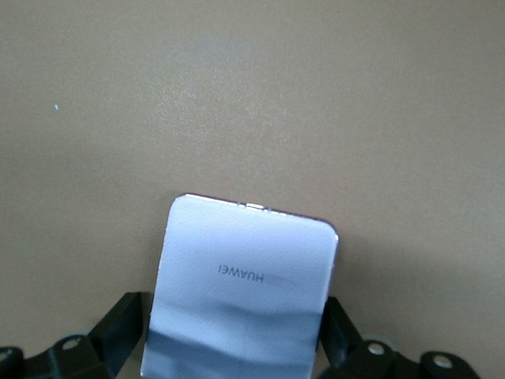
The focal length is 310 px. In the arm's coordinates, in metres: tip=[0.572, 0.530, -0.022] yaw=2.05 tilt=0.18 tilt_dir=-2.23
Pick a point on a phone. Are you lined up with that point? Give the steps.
Phone: at (245, 272)
Where the gripper would land: (234, 301)
Gap right in the picture ≈ 0.010 m
Gap up in the picture ≈ 0.023 m
Picture right, in the arm's axes = (cos(yaw), sin(yaw)) = (cos(2.05), sin(2.05)) = (-0.461, 0.887)
Picture up, in the arm's axes = (-sin(yaw), cos(yaw)) = (-0.887, -0.461)
Move = gap right * picture right + gap up * picture up = 0.010 * (-0.461, 0.887) + 0.023 * (-0.887, -0.461) = (-0.025, -0.002) m
Target = tip + move = (0.572, 0.530) + (-0.025, -0.002) = (0.547, 0.528) m
Length of the move = sqrt((-0.025)^2 + (-0.002)^2) = 0.025 m
Lined up (within 0.02 m)? 0.025 >= 0.02, so no
